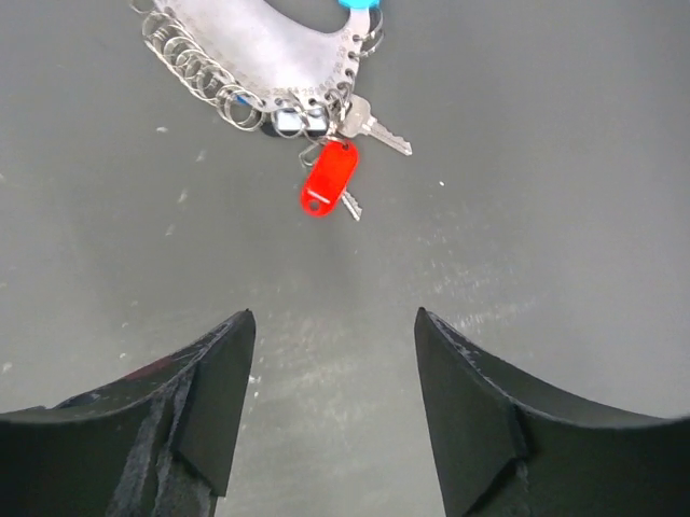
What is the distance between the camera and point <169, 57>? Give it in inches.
around 9.7 inches
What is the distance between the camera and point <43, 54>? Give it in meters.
around 0.249 meters
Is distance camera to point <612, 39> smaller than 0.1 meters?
no
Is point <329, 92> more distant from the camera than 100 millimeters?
yes
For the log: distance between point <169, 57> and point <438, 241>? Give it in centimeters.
around 19.3 centimeters
